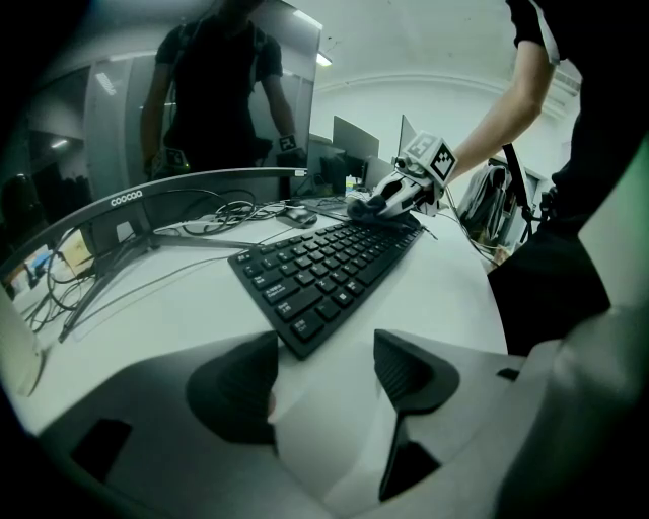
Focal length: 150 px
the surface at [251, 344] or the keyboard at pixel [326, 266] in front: surface at [251, 344]
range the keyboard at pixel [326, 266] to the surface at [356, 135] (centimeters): 112.1
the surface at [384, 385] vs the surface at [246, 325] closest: surface at [384, 385]
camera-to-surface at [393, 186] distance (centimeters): 29.9
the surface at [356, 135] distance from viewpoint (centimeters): 86.8
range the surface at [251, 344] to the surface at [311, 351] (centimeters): 4.2
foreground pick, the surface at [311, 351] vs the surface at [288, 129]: surface at [311, 351]
